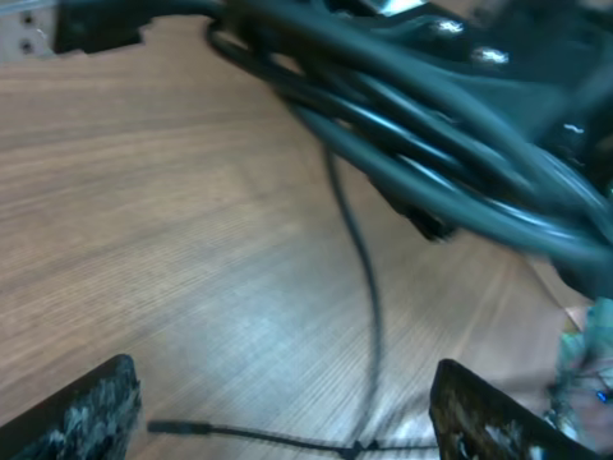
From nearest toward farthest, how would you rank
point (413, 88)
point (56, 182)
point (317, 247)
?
point (413, 88), point (56, 182), point (317, 247)

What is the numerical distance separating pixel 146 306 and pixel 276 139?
27.5cm

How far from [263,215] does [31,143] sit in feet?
0.699

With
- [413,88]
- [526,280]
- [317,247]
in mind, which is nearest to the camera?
[413,88]

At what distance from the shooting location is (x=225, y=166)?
0.428 metres

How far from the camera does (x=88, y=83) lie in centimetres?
36.7

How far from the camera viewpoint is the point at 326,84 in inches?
4.68

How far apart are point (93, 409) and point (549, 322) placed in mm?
859

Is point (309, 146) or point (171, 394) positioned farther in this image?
point (309, 146)

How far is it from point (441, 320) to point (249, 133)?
34.1 cm

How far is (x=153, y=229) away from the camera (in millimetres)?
340

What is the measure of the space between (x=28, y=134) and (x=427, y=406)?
1.498 feet

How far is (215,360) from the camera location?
319 mm

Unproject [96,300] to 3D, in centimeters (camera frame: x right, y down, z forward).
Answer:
(-14.7, 5.0, 28.3)

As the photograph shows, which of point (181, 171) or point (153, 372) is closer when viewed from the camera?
point (153, 372)

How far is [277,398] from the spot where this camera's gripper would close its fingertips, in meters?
0.266

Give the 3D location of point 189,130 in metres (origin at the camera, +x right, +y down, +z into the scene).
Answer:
(-0.120, -0.101, 0.420)

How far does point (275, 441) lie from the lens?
1.048ft

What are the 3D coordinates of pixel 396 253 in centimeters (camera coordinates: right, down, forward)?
(11.8, 3.1, 55.4)

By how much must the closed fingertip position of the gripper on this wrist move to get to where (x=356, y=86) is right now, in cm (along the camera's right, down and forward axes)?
(1.9, -7.5, 2.3)

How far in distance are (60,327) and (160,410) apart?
86 millimetres

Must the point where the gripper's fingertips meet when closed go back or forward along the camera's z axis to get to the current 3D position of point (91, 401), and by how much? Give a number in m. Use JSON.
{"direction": "back", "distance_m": 0.022}

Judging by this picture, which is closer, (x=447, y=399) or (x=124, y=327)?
(x=447, y=399)

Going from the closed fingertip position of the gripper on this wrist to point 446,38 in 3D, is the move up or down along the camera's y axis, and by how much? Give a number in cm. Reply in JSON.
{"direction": "up", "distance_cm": 10.0}

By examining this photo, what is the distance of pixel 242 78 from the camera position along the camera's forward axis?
0.522 m

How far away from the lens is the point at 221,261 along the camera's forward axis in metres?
0.368

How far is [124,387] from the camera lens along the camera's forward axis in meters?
0.088
